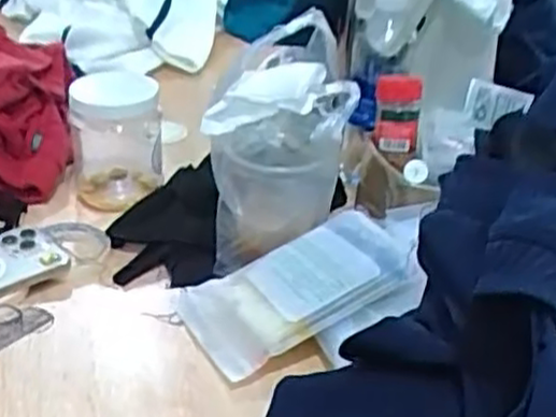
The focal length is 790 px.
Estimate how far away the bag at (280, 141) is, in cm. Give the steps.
Edge pixels: (314, 8), (218, 275)
Physical span ≈ 24.1 cm
Apparent span = √((314 - 218)² + (275 - 8)²) = 284 px
Depth = focal length × physical span / apparent span = 790 × 24.1 / 284 = 67.0 cm
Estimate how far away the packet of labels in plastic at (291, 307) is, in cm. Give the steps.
Edge pixels: (199, 346), (388, 233)
Physical span ≈ 17.4 cm
Apparent span = √((388 - 199)² + (346 - 233)²) = 220 px
Depth = focal length × physical span / apparent span = 790 × 17.4 / 220 = 62.5 cm
